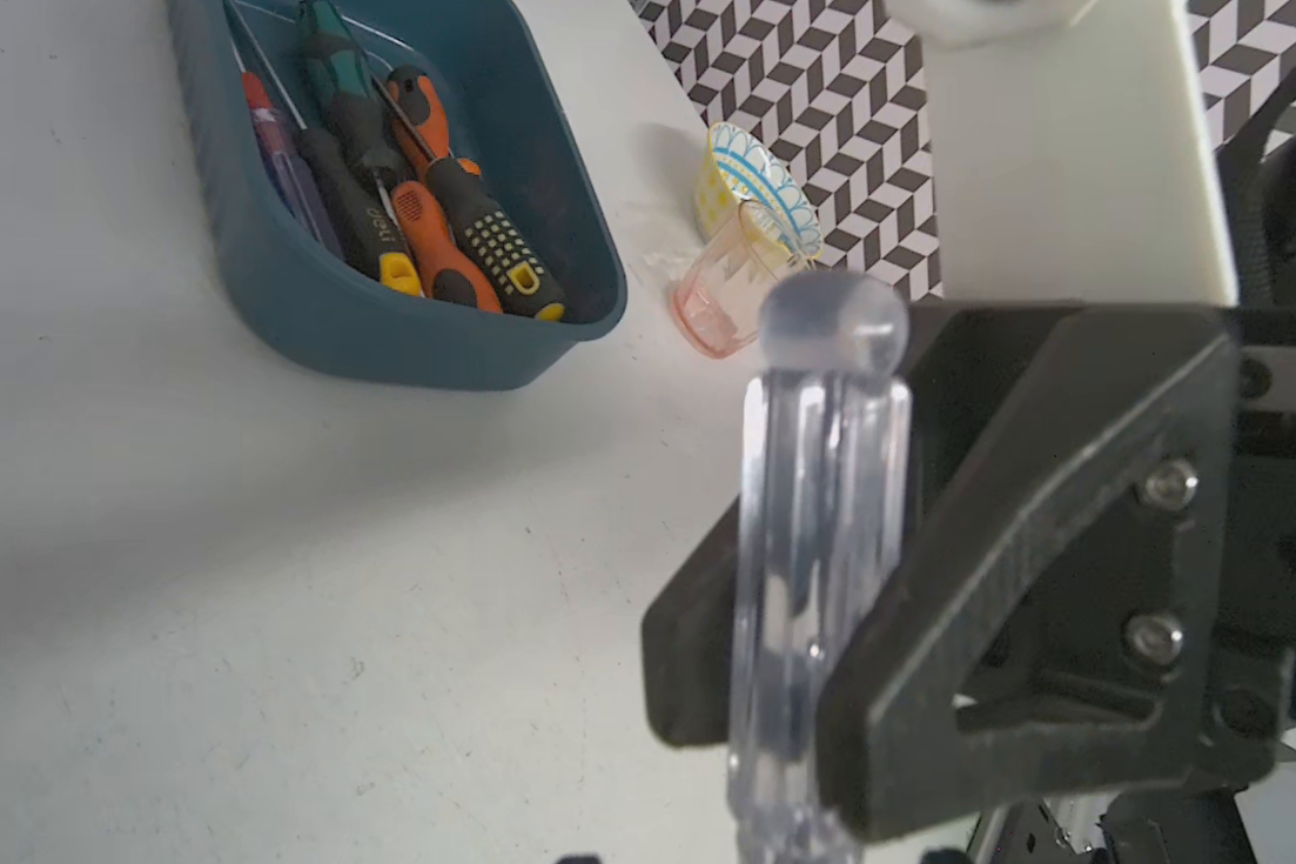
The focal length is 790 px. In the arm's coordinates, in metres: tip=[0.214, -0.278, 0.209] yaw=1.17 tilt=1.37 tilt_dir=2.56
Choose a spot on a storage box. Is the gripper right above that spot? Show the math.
Storage box: at (287, 281)
Spot straight below the gripper: (707, 855)
Gap right in the image ≈ -0.074 m
Gap up in the image ≈ 0.204 m
Image right, in the arm's axes = (cos(yaw), sin(yaw)) = (cos(1.17), sin(1.17)) = (0.390, 0.921)
Image up, in the arm's axes = (-sin(yaw), cos(yaw)) = (-0.921, 0.390)
Move = gap right · image right + gap up · image up = -0.074 · (0.390, 0.921) + 0.204 · (-0.921, 0.390) = (-0.217, 0.011) m
New position = tip + move = (0.214, -0.278) + (-0.217, 0.011) = (-0.003, -0.267) m
Length of the move = √((-0.217)² + 0.011²) = 0.217 m
Lined up (within 0.02 m)? 0.217 ≥ 0.02, so no
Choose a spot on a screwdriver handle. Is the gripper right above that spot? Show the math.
Screwdriver handle: at (804, 500)
Spot straight below the gripper: (707, 855)
Gap right in the image ≈ -0.015 m (measured in the arm's xy plane; from this camera angle, the point appears right of the landing spot)
Gap up in the image ≈ 0.022 m
Image right, in the arm's axes = (cos(yaw), sin(yaw)) = (cos(1.17), sin(1.17)) = (0.390, 0.921)
Image up, in the arm's axes = (-sin(yaw), cos(yaw)) = (-0.921, 0.390)
Move = gap right · image right + gap up · image up = -0.015 · (0.390, 0.921) + 0.022 · (-0.921, 0.390) = (-0.026, -0.005) m
New position = tip + move = (0.214, -0.278) + (-0.026, -0.005) = (0.188, -0.283) m
Length of the move = √((-0.026)² + (-0.005)²) = 0.026 m
Lined up (within 0.02 m)? 0.026 ≥ 0.02, so no
